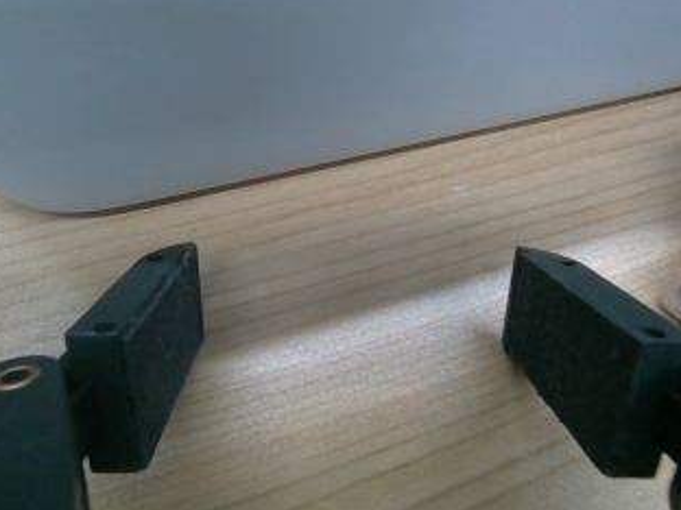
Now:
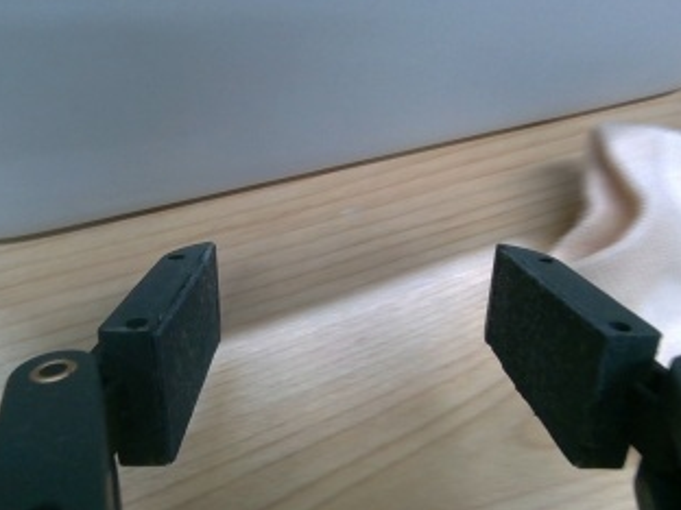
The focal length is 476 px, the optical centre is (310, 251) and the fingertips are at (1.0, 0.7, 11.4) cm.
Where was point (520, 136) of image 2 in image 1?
[663, 102]
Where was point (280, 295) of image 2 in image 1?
[387, 280]
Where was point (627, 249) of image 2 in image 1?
out of view
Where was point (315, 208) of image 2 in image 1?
[422, 183]
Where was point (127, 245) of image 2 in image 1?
[216, 221]
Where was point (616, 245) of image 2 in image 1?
out of view
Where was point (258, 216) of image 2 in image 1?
[359, 192]
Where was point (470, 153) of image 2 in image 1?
[601, 123]
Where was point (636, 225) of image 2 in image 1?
out of view
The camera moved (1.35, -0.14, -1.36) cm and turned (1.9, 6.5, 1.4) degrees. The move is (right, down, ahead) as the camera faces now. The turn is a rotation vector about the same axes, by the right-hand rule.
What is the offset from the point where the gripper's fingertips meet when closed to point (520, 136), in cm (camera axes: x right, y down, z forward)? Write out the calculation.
Match in image 1: (663, 102)
Lens distortion: small
With the camera's turn undone = (663, 102) rotated by (-1.9, -6.5, -1.4) degrees = (580, 122)
Parallax in x = 580 - 520 = 60 px
Pixels from centre = 580 - 310 = 270 px
Depth = (focal length * move right - pixels from centre * move ahead) / parallax = (476 * 1.35 - 270 * (-1.36)) / 60 = (642.6 - (-367.2)) / 60 = 1009.8 / 60 = 16.8 cm
Right of the camera = (x - centre x) * depth / focal length = (520 - 310) * 16.8 / 476 = 7.4 cm
Down from the camera = (y - centre y) * depth / focal length = (136 - 251) * 16.8 / 476 = -4.1 cm
Offset = (right, down, depth) - fingertips = (7.4, -4.1, 16.8) - (1.0, 0.7, 11.4) = (6.4, -4.8, 5.4) cm
Between the fingers? no
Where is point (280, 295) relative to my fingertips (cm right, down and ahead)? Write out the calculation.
Match in image 1: (387, 280)
Lens distortion: small
With the camera's turn undone = (387, 280) rotated by (-1.9, -6.5, -1.4) degrees = (333, 294)
Parallax in x = 333 - 280 = 53 px
Pixels from centre = 333 - 310 = 23 px
Depth = (focal length * move right - pixels from centre * move ahead) / parallax = (476 * 1.35 - 23 * (-1.36)) / 53 = (642.6 - (-31.28)) / 53 = 673.88 / 53 = 12.7 cm
Right of the camera = (x - centre x) * depth / focal length = (280 - 310) * 12.7 / 476 = -0.8 cm
Down from the camera = (y - centre y) * depth / focal length = (295 - 251) * 12.7 / 476 = 1.2 cm
Offset = (right, down, depth) - fingertips = (-0.8, 1.2, 12.7) - (1.0, 0.7, 11.4) = (-1.8, 0.5, 1.3) cm
Between the fingers? maybe
